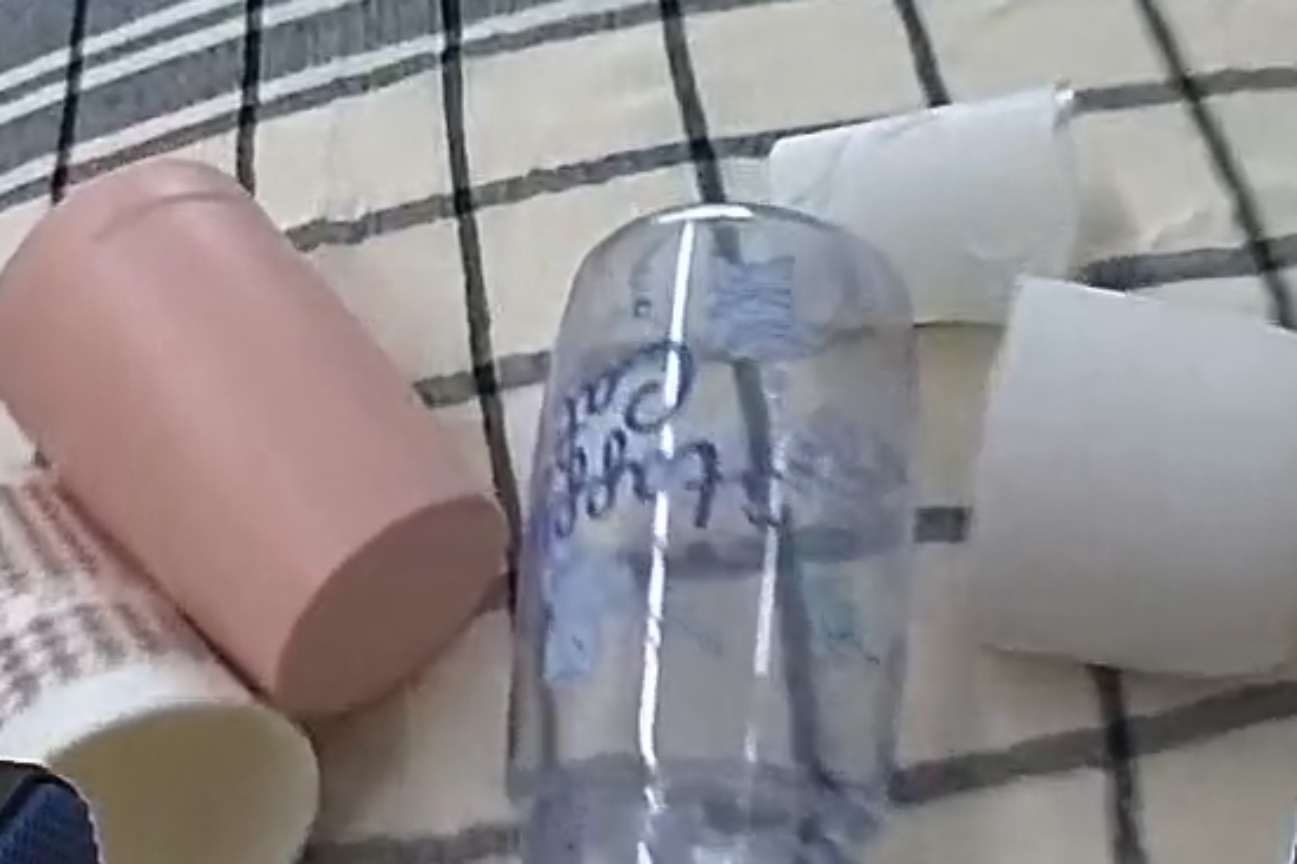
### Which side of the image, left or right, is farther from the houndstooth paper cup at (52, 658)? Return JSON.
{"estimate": "right"}

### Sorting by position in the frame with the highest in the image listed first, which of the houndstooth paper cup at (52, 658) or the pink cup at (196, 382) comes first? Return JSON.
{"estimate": "the pink cup"}

